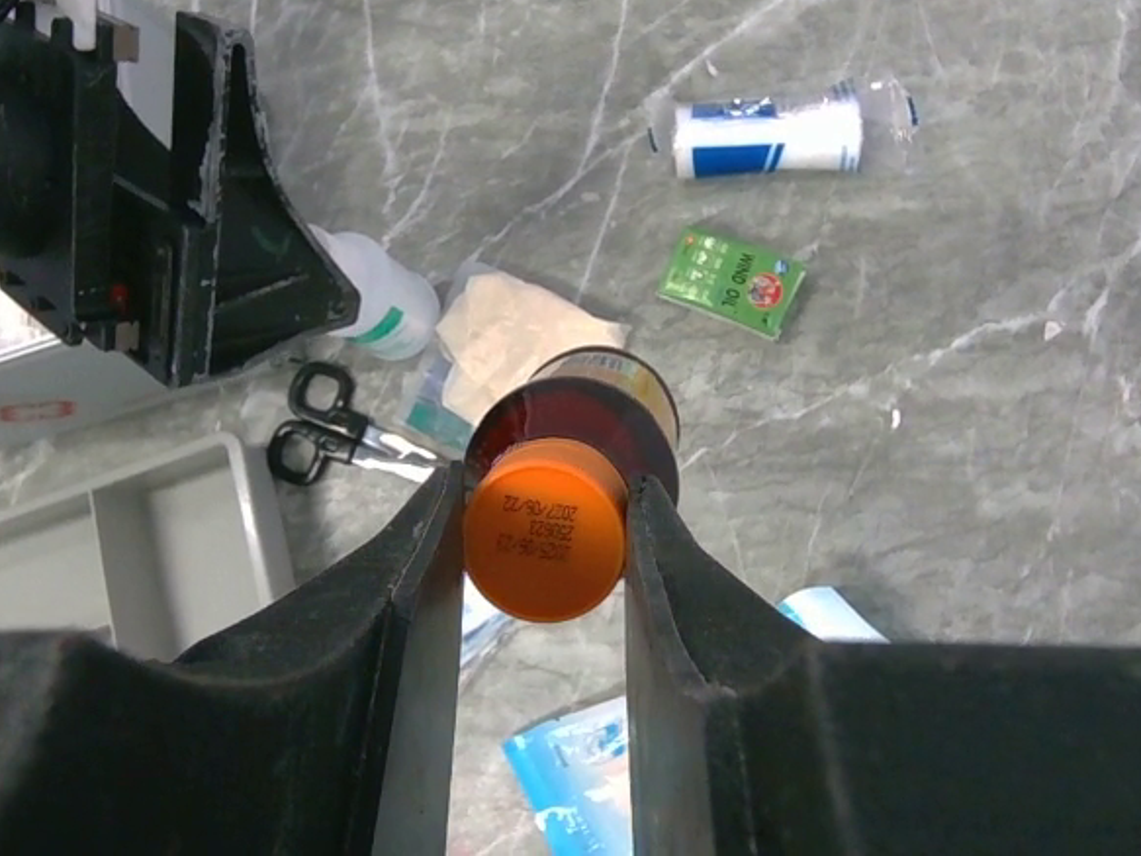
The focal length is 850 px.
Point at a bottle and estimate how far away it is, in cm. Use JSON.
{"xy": [392, 328], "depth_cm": 38.5}
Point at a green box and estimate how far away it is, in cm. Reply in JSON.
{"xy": [730, 279], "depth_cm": 37.2}
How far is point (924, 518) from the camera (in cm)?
35.9
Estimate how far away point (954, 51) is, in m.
0.383
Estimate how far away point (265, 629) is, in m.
0.078
